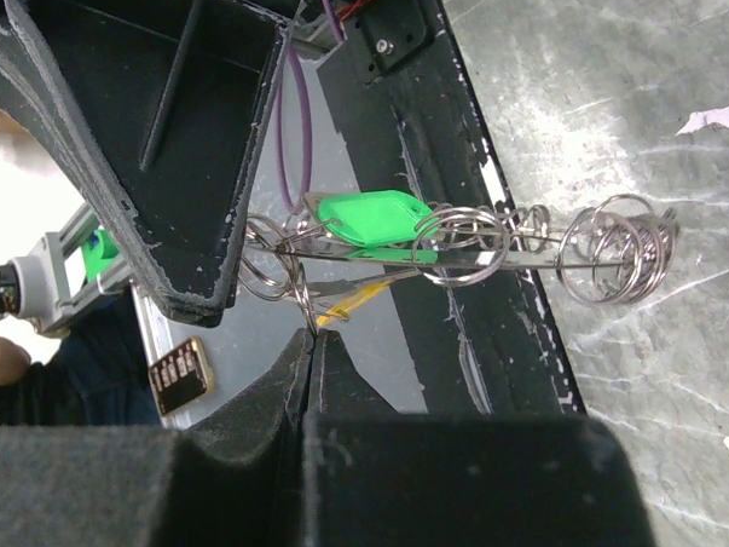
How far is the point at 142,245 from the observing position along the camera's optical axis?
107 mm

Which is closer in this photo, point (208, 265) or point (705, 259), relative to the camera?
point (208, 265)

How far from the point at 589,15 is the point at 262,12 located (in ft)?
0.880

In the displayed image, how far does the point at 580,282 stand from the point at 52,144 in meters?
0.306

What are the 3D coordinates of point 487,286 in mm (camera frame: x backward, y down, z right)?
(-382, 9, 88)

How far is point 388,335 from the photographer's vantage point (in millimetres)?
440

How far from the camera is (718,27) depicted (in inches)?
11.20

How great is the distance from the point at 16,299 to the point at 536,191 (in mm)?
863

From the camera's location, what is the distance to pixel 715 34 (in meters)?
0.286

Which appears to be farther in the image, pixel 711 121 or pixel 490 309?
pixel 490 309

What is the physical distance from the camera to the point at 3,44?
0.116 meters

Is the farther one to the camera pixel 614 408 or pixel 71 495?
pixel 614 408

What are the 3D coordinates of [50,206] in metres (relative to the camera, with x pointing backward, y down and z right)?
(-2.464, -0.326, -1.532)

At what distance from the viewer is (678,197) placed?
0.991ft

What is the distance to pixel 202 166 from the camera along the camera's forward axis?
0.397ft

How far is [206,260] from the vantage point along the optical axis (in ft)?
0.363

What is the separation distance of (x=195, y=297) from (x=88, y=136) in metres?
0.043

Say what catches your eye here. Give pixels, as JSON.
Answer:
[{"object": "green tag", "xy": [371, 217]}]
